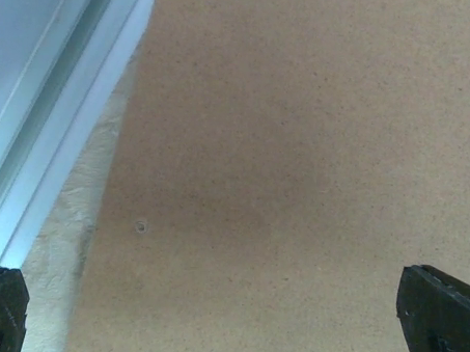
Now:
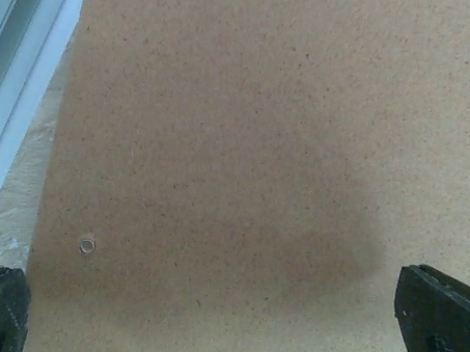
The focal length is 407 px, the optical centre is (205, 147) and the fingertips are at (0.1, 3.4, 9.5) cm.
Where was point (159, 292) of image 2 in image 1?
[197, 269]
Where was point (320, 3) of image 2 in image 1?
[337, 37]
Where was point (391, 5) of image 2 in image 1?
[396, 40]
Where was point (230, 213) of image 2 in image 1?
[259, 206]
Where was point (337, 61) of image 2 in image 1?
[350, 85]
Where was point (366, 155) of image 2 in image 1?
[373, 163]
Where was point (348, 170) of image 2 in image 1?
[357, 175]
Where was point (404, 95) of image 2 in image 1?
[406, 114]
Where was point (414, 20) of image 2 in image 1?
[416, 53]
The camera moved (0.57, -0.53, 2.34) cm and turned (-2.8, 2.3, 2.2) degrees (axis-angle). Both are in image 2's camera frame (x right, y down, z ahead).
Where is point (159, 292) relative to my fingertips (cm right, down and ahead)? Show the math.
In image 1: (197, 269)
Lens distortion: small
With the camera's turn undone = (197, 269) rotated by (2.8, -2.3, -2.2) degrees = (185, 248)
Shift in y = 248 - 292 = -44 px
Pixels from centre = 248 - 147 = 101 px
Depth = (focal length * move down - pixels from centre * move ahead) / shift = (407 * (-0.53) - 101 * 2.34) / (-44) = (-215.71 - 236.34) / (-44) = -452.05 / (-44) = 10.3 cm
Right of the camera = (x - centre x) * depth / focal length = (159 - 205) * 10.3 / 407 = -1.2 cm
Down from the camera = (y - centre y) * depth / focal length = (292 - 147) * 10.3 / 407 = 3.7 cm
Offset = (right, down, depth) - fingertips = (-1.2, 3.7, 10.3) - (0.1, 3.4, 9.5) = (-1.3, 0.3, 0.8) cm
Between the fingers? maybe
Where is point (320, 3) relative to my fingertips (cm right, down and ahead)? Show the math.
In image 1: (337, 37)
Lens distortion: small
With the camera's turn undone = (337, 37) rotated by (2.8, -2.3, -2.2) degrees = (316, 12)
Shift in y = 12 - 3 = 9 px, too small to triangulate
Estimated depth: about 10.8 cm
Right of the camera = (x - centre x) * depth / focal length = (320 - 205) * 10.8 / 407 = 3.1 cm
Down from the camera = (y - centre y) * depth / focal length = (3 - 147) * 10.8 / 407 = -3.8 cm
Offset = (right, down, depth) - fingertips = (3.1, -3.8, 10.8) - (0.1, 3.4, 9.5) = (3.0, -7.2, 1.3) cm
Between the fingers? no
